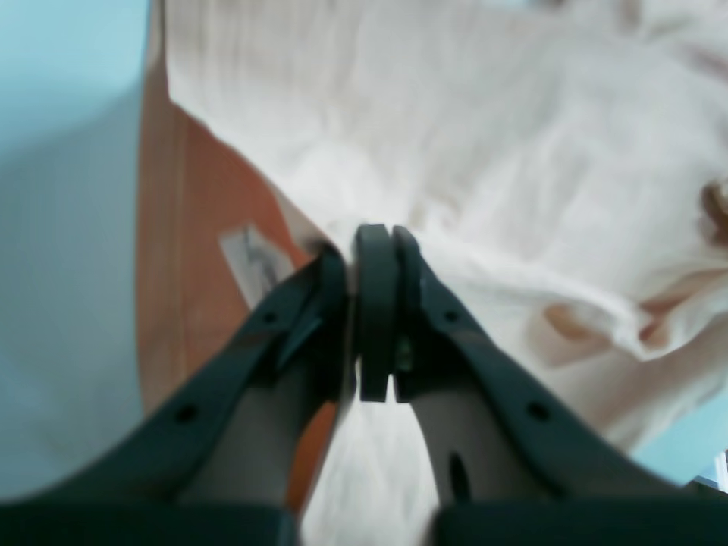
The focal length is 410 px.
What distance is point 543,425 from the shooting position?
0.061 m

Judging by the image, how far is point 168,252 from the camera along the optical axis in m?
0.184

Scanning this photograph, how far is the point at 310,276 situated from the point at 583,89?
0.742 ft

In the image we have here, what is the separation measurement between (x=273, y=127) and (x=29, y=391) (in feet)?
0.499

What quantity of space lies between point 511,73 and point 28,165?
23.4 centimetres

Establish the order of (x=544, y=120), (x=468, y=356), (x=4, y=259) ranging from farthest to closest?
(x=544, y=120) → (x=4, y=259) → (x=468, y=356)

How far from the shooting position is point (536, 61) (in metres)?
0.229

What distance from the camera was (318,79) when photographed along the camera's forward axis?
7.80 inches

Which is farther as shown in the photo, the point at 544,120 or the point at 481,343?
the point at 544,120

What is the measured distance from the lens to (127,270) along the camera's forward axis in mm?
179

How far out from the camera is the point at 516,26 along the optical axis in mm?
227

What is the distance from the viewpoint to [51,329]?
0.558ft

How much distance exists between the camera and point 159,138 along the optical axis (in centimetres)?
18.3

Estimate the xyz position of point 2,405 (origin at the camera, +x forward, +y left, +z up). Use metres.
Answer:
(0.165, 0.146, -0.053)

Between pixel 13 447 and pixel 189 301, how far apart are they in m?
0.089

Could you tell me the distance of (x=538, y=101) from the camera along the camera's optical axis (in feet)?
0.753

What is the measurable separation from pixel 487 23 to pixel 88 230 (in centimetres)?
22.2

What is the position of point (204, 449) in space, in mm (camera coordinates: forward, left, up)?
(57, 22, -24)

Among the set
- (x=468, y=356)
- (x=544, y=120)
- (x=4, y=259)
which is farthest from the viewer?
(x=544, y=120)

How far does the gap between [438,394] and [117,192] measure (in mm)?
164

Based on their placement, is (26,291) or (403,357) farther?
(26,291)

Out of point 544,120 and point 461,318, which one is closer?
point 461,318

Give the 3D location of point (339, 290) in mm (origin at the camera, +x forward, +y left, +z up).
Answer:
(97, 6, -4)
